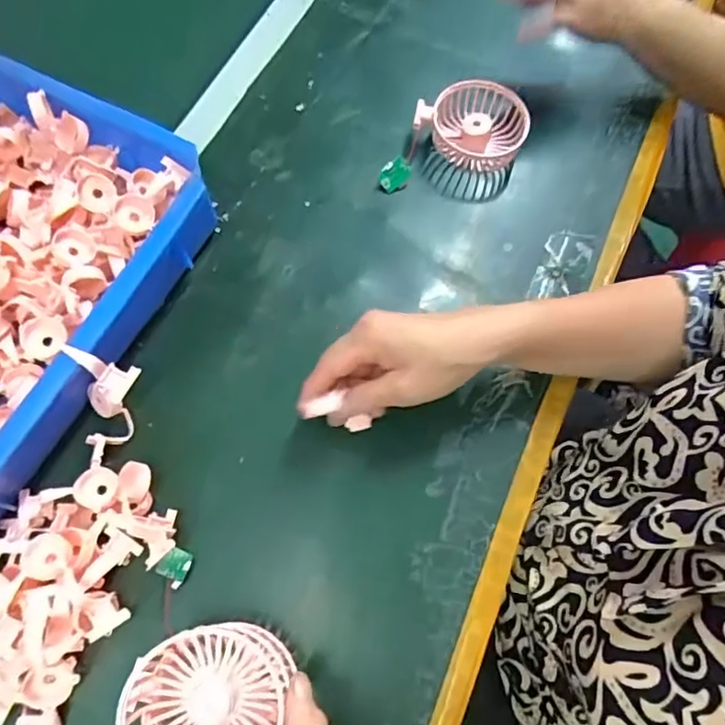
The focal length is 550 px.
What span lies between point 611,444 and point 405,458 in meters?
0.158

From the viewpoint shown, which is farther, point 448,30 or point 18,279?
point 448,30

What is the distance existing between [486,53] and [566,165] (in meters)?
0.141

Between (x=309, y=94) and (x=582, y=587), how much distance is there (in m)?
0.506

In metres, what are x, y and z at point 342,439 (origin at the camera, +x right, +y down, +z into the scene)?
(-0.016, 0.064, 0.453)

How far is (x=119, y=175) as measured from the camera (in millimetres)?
474

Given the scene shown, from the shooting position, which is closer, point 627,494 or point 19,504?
point 627,494

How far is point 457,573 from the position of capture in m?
0.401

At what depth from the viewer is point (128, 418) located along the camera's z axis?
43.1 centimetres

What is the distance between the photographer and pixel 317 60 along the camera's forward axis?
0.581 metres

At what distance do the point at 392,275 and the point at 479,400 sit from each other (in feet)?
0.440

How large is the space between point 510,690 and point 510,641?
0.042 m

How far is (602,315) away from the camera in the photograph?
0.393m

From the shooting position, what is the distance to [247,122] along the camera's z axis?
545 millimetres

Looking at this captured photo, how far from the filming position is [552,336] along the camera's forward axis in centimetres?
38.7

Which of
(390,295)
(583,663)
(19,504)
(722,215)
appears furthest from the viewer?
(722,215)

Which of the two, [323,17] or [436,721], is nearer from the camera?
[436,721]

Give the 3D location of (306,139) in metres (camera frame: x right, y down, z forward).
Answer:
(-0.053, -0.217, 0.550)

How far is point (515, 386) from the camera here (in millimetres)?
458

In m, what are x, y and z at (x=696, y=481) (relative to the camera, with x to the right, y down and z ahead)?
(0.187, 0.067, 0.300)

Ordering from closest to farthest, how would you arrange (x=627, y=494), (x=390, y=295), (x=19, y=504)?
1. (x=627, y=494)
2. (x=19, y=504)
3. (x=390, y=295)

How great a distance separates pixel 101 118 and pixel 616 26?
0.461m

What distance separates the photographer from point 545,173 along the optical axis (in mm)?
535
